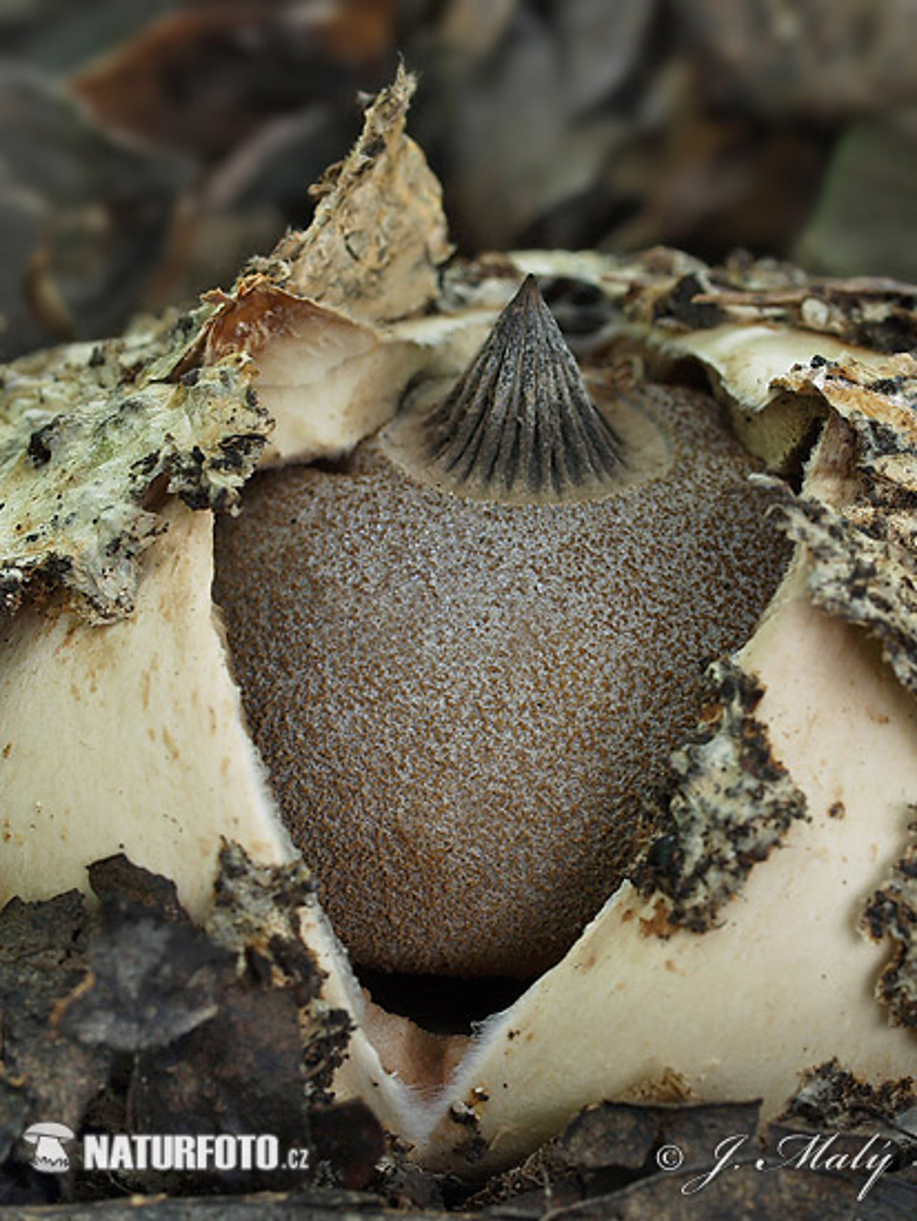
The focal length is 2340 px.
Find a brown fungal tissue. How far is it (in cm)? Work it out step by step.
Pixel: (489, 642)
Edges: (363, 962), (602, 376)
Size in the image = sqrt((602 - 363)^2 + (962 - 376)^2) = 633 px
Physical size: about 2.2 cm
Distance = focal length * physical size / size in the image = 2340 * 2.2 / 633 = 8.1 cm
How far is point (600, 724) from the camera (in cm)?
8.0
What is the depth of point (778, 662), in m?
0.076
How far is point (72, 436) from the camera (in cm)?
8.6
